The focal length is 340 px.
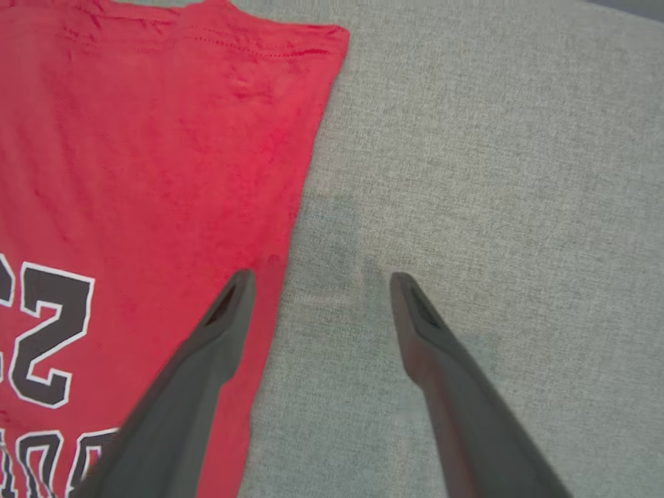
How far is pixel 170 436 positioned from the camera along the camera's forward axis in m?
0.055

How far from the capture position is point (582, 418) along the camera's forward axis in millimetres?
181

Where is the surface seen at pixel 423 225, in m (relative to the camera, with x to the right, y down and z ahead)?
(0.046, -0.012, 0.171)

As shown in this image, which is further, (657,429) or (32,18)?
(657,429)

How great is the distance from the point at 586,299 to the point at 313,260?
14.0 centimetres

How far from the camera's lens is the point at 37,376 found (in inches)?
6.43

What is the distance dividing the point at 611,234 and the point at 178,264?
0.220 meters

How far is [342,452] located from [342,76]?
0.631 feet

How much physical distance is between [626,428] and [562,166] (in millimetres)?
144

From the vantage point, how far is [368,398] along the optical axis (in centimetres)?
17.3

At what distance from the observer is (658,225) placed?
18.0cm

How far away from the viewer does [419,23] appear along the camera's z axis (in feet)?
0.576

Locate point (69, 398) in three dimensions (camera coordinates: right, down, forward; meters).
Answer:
(-0.137, 0.078, 0.164)

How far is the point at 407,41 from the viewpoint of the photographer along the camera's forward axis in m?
0.174

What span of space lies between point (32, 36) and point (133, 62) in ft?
0.186

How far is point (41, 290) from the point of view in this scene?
0.162m

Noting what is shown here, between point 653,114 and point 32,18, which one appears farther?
point 653,114

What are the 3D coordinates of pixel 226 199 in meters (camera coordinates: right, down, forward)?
(-0.053, -0.025, 0.167)

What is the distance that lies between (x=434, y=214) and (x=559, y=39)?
117 millimetres

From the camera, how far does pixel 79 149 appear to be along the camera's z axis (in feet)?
0.531
